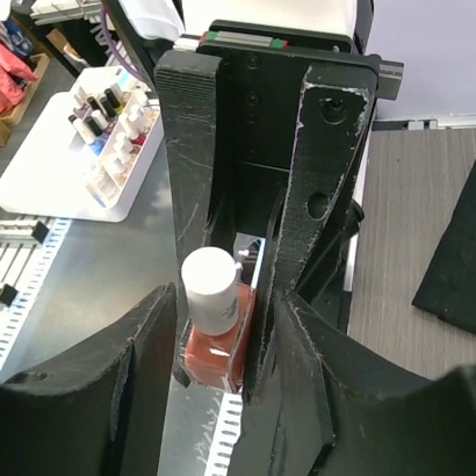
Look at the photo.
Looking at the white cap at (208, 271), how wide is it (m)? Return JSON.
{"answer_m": 0.014}

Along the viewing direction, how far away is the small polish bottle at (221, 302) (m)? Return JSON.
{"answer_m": 0.132}

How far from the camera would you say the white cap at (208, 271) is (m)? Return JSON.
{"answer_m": 0.130}

